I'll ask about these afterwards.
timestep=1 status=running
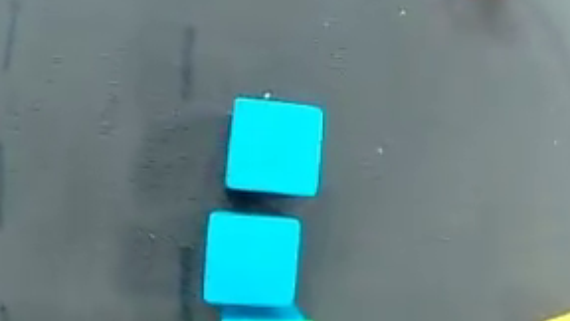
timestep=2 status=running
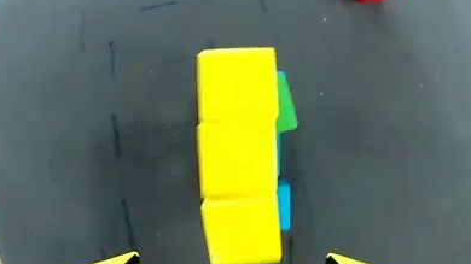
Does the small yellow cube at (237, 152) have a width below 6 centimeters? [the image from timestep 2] yes
